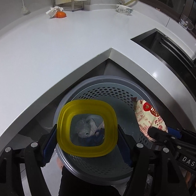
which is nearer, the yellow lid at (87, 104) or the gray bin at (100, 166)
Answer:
yellow lid
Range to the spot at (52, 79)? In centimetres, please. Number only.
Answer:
14.6
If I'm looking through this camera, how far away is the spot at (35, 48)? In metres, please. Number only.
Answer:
0.181
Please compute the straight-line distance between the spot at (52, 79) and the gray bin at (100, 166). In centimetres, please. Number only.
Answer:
25.1
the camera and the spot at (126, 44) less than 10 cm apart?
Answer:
Nope.
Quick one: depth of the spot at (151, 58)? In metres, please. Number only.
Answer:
0.215
